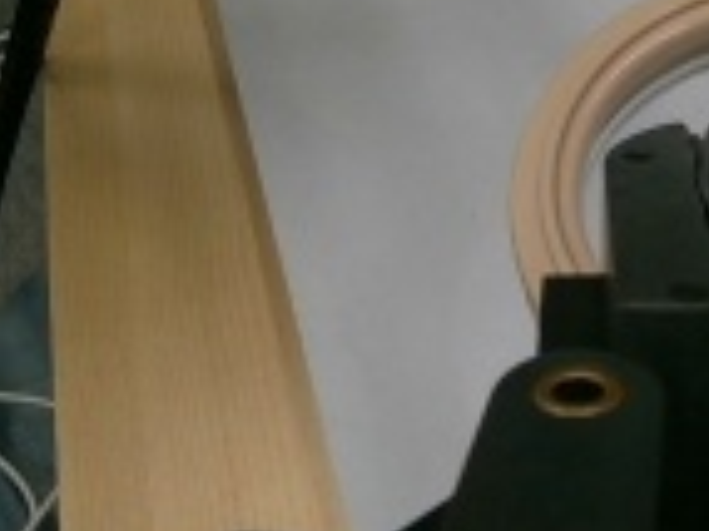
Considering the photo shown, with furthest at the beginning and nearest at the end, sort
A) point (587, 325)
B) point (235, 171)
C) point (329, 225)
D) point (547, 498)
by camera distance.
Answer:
point (235, 171) → point (329, 225) → point (587, 325) → point (547, 498)

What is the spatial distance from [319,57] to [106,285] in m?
0.080

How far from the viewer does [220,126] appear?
0.318 metres

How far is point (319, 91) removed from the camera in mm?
294

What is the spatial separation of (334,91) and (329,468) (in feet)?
0.340

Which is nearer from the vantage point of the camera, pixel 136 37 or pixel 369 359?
pixel 369 359

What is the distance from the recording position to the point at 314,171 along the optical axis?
28.0cm

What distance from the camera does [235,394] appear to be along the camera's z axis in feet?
0.888

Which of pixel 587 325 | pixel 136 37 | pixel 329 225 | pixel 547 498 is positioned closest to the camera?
pixel 547 498

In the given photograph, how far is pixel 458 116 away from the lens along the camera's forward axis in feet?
0.903

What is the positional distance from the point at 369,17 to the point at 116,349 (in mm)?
108

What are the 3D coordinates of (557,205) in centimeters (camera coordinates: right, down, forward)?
(2.6, -0.7, 13.6)

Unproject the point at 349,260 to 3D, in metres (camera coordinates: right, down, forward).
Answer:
(0.000, -0.002, 0.263)

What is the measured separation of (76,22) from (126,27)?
19 mm

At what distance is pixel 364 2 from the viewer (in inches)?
12.05

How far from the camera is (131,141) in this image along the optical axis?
0.327m

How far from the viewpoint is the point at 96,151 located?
1.079 ft

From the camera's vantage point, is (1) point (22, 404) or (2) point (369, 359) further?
(1) point (22, 404)

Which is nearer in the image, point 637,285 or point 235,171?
point 637,285

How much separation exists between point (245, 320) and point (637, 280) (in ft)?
0.679

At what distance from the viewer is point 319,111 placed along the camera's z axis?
0.950 ft

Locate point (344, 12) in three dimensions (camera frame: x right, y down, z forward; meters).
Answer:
(-0.003, -0.071, 0.307)

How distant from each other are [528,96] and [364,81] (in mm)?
45
